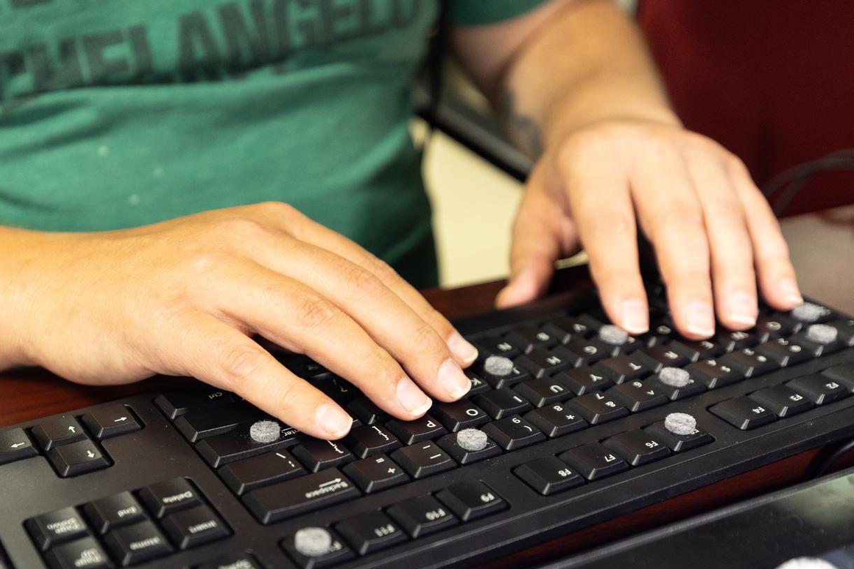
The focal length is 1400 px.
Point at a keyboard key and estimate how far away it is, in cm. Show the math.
Location: (299, 496)
Opposite edges: (247, 506), (355, 486)
Span in the image = √((355 − 247)² + (506 − 486)²) = 110 px
Actual span ≈ 3.3 cm
Depth = focal length × actual span ÷ span in the image = 1400 × 3.3 ÷ 110 = 42.0 cm
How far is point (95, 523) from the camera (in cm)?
40.9
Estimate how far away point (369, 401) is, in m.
0.487
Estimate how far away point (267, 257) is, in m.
0.516
